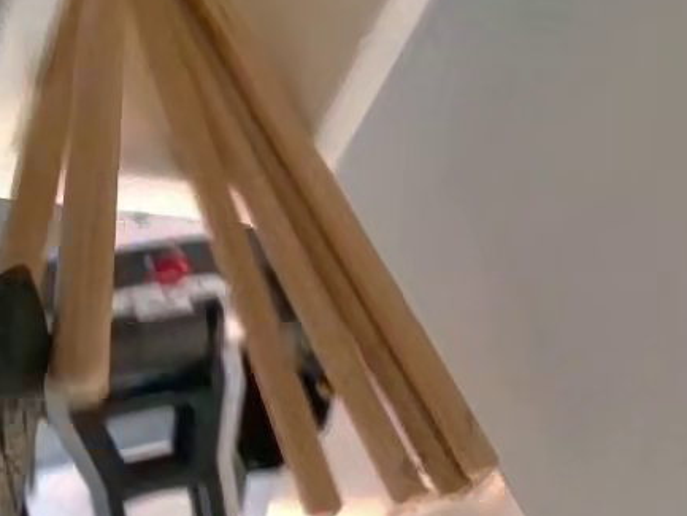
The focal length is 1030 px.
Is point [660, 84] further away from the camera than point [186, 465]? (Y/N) N
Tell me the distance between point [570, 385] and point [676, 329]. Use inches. 1.0 in
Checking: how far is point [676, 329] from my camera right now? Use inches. 7.4 in
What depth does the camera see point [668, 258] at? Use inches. 7.6 in
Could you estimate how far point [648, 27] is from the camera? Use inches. 7.9 in
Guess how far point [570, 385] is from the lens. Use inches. 8.1 in
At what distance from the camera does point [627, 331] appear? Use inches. 7.7 in
